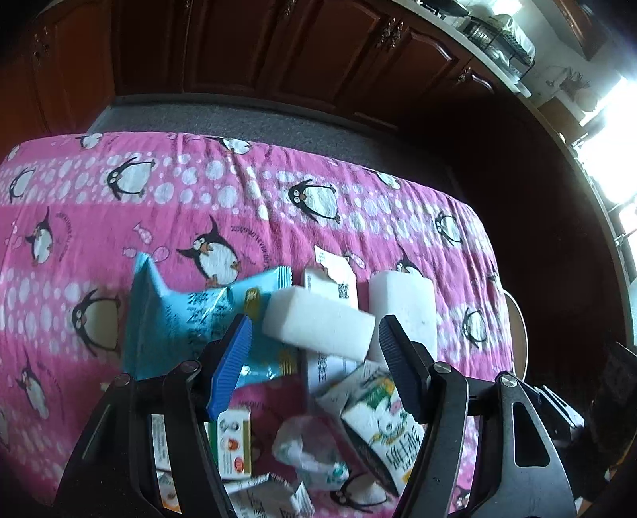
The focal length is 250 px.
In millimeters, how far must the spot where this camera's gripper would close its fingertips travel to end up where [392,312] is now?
81

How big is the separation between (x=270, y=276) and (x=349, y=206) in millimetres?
129

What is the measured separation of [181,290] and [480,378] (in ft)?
1.076

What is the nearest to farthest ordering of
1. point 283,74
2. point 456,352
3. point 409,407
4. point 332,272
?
point 409,407
point 332,272
point 456,352
point 283,74

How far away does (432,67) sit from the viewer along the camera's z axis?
771mm

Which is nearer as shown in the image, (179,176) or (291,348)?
(291,348)

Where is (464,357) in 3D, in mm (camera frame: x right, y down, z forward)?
(168, 109, 226)

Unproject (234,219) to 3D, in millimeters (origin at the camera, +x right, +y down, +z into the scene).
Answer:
(-69, -35, 200)

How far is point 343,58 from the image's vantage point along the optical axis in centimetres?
77.3

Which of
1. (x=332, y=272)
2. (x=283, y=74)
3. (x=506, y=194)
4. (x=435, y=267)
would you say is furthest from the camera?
(x=506, y=194)

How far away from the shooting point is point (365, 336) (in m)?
0.145

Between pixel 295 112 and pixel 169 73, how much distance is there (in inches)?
25.73

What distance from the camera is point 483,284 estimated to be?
28.6 cm

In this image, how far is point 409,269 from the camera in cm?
24.6

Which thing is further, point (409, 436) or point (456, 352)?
point (456, 352)

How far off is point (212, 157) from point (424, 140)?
1400mm

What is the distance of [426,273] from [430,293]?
5.2cm

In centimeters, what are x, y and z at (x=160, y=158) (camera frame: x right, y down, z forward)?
(-15.5, -10.2, 19.4)

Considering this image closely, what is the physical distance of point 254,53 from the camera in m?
0.719

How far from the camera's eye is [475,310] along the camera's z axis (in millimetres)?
261

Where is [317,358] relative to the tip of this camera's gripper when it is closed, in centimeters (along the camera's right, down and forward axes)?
(0.2, 3.2, 3.0)

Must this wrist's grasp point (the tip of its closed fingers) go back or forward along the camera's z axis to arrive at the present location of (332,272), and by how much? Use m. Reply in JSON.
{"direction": "forward", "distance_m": 0.055}

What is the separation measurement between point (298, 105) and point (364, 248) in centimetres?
107.5

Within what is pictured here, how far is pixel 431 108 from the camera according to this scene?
100.2 centimetres

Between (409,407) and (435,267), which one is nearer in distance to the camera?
(409,407)

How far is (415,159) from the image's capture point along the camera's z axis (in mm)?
1296

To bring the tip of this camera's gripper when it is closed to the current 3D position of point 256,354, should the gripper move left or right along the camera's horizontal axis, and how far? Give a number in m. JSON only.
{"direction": "left", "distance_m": 0.037}
